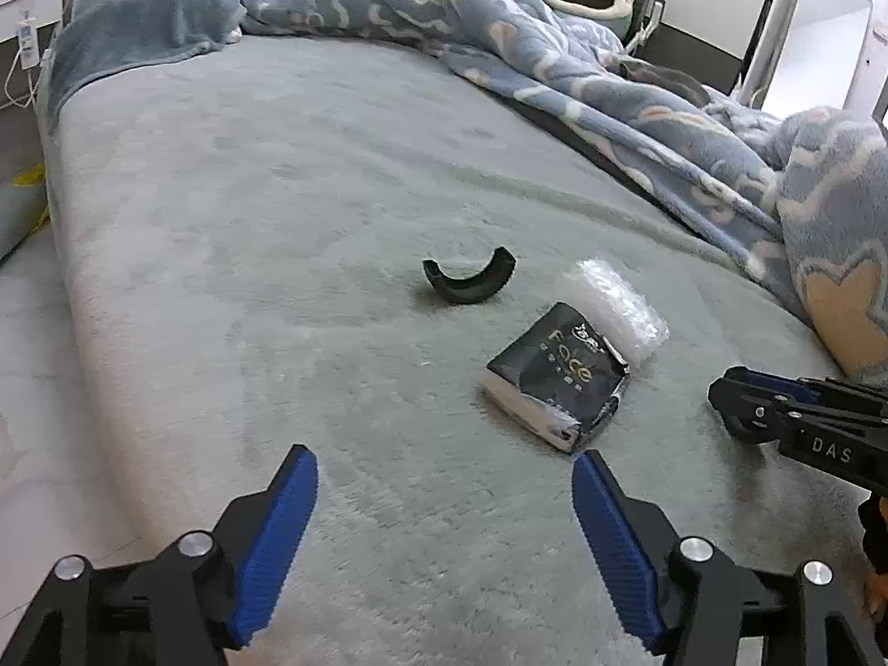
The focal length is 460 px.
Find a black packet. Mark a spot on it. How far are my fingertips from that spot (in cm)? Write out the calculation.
Where the fingertips would meet: at (440, 455), depth ≈ 13.1 cm
Black packet: at (559, 378), depth ≈ 20.8 cm
Forward = object depth − fingertip depth = 20.8 − 13.1 = 7.7 cm
Right of the fingertips ≈ 5.5 cm
Down from the fingertips ≈ -1.5 cm
Straight-line distance = √(forward² + right² + down²) = √(7.7² + 5.5² + (-1.5)²) = 9.6 cm
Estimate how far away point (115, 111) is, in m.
0.420
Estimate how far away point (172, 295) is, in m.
0.236
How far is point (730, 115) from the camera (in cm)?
47.1
